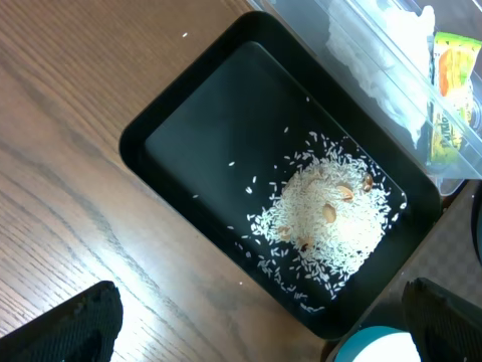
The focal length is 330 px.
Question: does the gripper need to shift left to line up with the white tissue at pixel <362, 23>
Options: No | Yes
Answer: No

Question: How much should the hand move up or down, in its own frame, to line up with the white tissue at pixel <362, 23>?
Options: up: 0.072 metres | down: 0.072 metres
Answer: up: 0.072 metres

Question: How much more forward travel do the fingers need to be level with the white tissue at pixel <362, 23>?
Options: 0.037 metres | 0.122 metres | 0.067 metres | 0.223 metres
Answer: 0.223 metres

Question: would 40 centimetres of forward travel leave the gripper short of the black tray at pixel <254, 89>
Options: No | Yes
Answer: No

